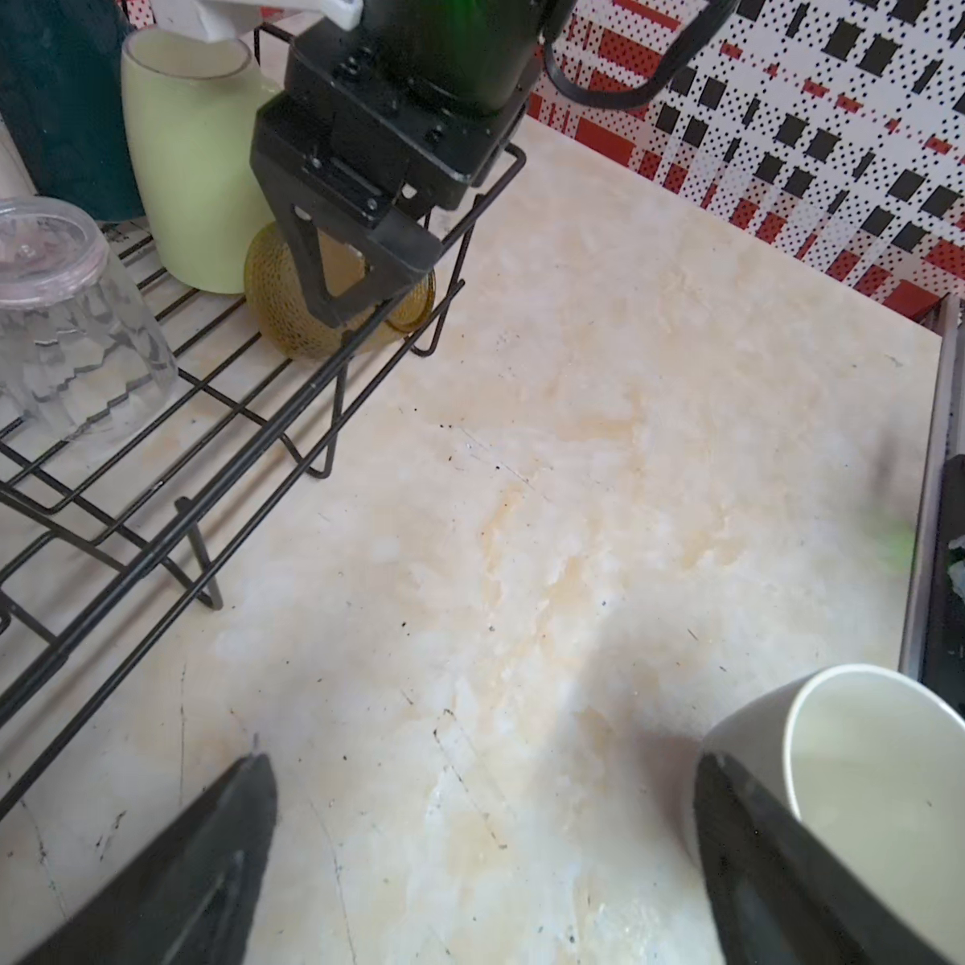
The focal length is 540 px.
### A crop window is centered on the light green mug at (196, 88). To re-center it on the dark teal mug at (47, 45), which way should it slide, left or right?
left

### Between the claim that the light green mug at (196, 88) is further left than the dark teal mug at (47, 45) and the claim that the dark teal mug at (47, 45) is further left than the light green mug at (196, 88), which is correct, the second claim or the first claim?
the second claim

